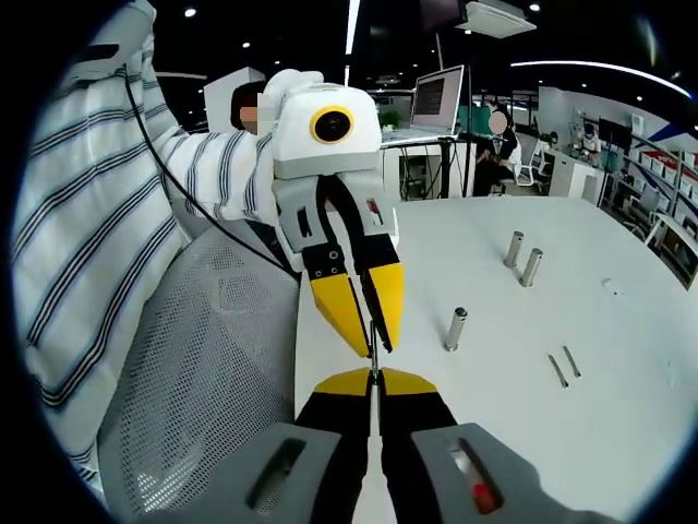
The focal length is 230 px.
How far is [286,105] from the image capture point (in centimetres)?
10.9

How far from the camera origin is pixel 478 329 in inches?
10.46

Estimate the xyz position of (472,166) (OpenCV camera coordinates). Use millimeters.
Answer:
(1018, -942, 1852)

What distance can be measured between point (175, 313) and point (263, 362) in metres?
0.122

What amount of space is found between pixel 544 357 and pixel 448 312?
0.152 metres

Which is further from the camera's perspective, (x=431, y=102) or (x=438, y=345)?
(x=431, y=102)

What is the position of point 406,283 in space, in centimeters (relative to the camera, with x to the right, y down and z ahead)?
(6.5, 2.5, 35.3)

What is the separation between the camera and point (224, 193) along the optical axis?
0.745ft

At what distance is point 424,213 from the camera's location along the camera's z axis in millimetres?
551

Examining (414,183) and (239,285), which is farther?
(414,183)

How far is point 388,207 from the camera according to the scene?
0.154m

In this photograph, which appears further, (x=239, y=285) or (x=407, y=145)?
(x=407, y=145)

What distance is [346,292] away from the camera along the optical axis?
12.1 centimetres

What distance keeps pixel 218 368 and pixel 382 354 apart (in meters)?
0.186

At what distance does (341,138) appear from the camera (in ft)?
0.429

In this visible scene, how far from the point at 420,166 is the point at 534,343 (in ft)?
8.290

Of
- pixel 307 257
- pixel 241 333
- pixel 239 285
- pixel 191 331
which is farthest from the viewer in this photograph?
pixel 239 285

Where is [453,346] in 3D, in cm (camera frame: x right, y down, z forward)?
(10.3, 9.2, 24.2)

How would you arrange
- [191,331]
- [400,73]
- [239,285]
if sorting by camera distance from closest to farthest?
[191,331] → [239,285] → [400,73]

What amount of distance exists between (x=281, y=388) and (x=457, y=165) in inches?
83.05

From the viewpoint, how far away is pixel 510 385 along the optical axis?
19.4 centimetres

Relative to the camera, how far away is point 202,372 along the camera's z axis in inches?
6.67

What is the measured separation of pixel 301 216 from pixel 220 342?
179mm

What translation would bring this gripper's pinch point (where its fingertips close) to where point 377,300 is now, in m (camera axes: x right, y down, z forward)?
(0.003, -0.043, 0.000)

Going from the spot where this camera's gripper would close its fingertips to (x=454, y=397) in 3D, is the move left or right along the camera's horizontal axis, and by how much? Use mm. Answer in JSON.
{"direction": "right", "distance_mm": 89}

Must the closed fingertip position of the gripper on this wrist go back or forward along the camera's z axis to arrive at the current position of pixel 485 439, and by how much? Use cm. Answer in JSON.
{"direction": "back", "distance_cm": 7.8}

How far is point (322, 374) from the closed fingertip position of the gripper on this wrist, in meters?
0.138
